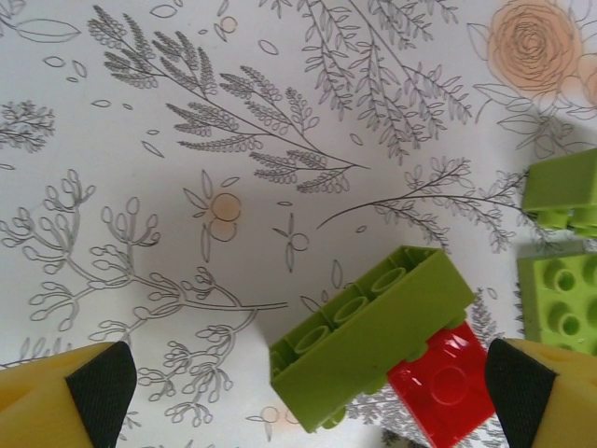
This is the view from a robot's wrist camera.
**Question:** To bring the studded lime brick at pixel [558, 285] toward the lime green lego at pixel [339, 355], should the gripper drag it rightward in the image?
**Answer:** No.

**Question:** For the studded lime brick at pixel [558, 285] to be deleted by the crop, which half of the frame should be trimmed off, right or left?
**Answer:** Right.

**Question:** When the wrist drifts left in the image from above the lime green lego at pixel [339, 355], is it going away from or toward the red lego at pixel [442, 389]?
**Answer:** Away from.

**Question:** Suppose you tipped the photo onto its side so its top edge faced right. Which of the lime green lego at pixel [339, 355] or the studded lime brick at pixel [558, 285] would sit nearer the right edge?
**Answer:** The studded lime brick.

